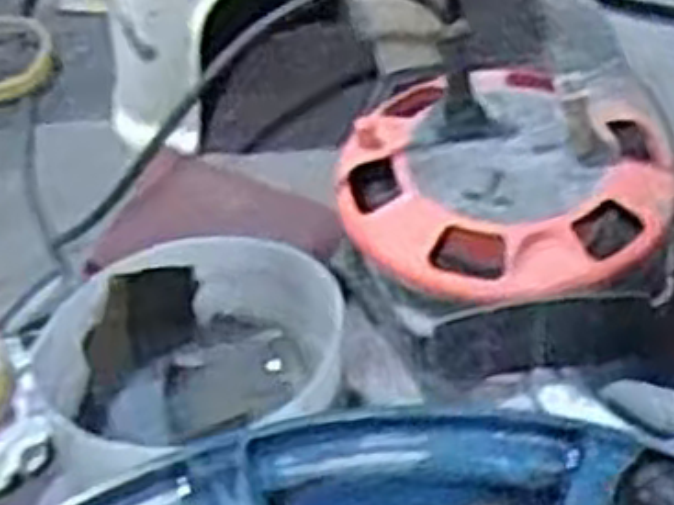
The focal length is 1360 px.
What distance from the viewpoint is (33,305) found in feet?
2.713

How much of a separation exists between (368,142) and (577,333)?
17.0cm

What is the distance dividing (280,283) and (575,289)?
165mm

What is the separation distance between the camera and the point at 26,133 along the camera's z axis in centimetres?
96.7

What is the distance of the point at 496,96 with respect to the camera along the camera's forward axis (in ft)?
2.725

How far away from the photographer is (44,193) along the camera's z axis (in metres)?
0.931

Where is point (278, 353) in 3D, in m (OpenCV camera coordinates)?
(-0.032, 0.057, 0.781)

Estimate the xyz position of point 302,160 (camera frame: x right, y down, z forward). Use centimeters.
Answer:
(-2.2, -6.3, 93.1)

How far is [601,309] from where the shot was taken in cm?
75.6

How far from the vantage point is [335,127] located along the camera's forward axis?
3.122 ft

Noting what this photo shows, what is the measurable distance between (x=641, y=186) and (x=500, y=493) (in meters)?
0.314

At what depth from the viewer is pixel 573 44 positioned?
102.4 cm

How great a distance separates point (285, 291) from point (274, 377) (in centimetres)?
4.9

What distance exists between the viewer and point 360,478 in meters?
0.521

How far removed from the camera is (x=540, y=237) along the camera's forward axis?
2.482 ft

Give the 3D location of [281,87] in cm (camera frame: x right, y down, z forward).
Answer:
(-3.7, -11.5, 95.1)

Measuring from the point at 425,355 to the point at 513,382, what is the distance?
0.176 ft
